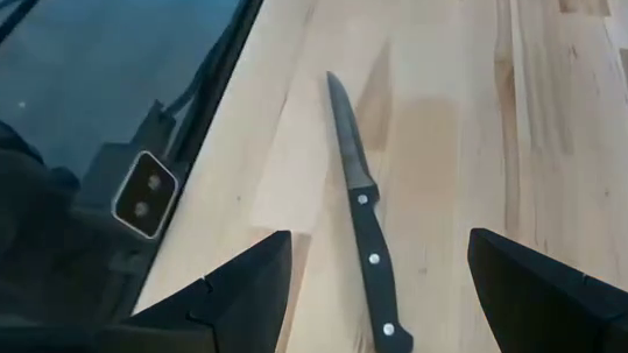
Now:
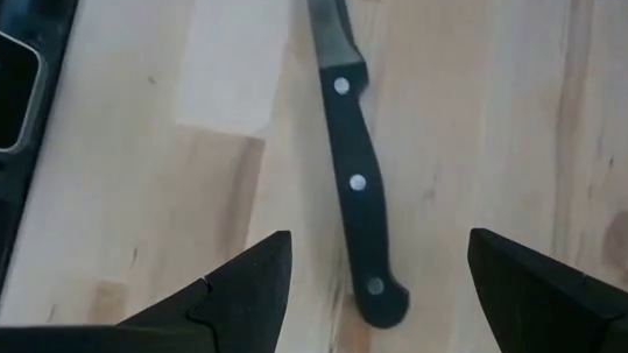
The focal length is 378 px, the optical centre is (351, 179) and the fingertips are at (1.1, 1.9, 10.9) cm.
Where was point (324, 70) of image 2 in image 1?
[351, 190]
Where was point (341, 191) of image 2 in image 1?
[363, 266]
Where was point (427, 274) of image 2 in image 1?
[425, 326]
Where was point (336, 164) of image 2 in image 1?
[359, 249]
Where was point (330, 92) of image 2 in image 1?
[354, 203]
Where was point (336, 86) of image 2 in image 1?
[358, 199]
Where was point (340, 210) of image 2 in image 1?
[362, 279]
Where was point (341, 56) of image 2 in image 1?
[362, 182]
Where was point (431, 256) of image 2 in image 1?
[427, 314]
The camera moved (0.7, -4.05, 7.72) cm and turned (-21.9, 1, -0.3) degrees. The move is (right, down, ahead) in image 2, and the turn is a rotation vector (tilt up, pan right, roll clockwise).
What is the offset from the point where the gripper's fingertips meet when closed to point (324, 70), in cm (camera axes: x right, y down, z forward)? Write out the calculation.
Match in image 1: (351, 190)
Lens distortion: small
Corrected for the turn = (351, 190) rotated by (21.9, -1, 0.3) degrees = (344, 40)
Disparity in y = 40 - 70 = -30 px
Pixels from centre = 40 - 179 = -139 px
Depth = (focal length × move down - pixels from centre × move ahead) / disparity = (378 × (-4.05) - (-139) × 7.72) / (-30) = (-1530.9 - (-1073.08)) / (-30) = -457.82 / (-30) = 15.3 cm
Right of the camera = (x - centre x) × depth / focal length = (324 - 351) × 15.3 / 378 = -1.1 cm
Down from the camera = (y - centre y) × depth / focal length = (70 - 179) × 15.3 / 378 = -4.4 cm
From the fingertips = (right, down, depth) - fingertips = (-1.1, -4.4, 15.3) - (1.1, 1.9, 10.9) = (-2.2, -6.3, 4.4) cm
Between the fingers? no
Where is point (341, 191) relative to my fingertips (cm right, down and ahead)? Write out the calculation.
Match in image 1: (363, 266)
Lens distortion: small
Corrected for the turn = (363, 266) rotated by (21.9, -1, 0.3) degrees = (356, 120)
Disparity in y = 120 - 191 = -71 px
Pixels from centre = 120 - 179 = -59 px
Depth = (focal length × move down - pixels from centre × move ahead) / disparity = (378 × (-4.05) - (-59) × 7.72) / (-71) = (-1530.9 - (-455.48)) / (-71) = -1075.42 / (-71) = 15.1 cm
Right of the camera = (x - centre x) × depth / focal length = (341 - 351) × 15.1 / 378 = -0.4 cm
Down from the camera = (y - centre y) × depth / focal length = (191 - 179) × 15.1 / 378 = 0.5 cm
From the fingertips = (right, down, depth) - fingertips = (-0.4, 0.5, 15.1) - (1.1, 1.9, 10.9) = (-1.5, -1.4, 4.2) cm
Between the fingers? no
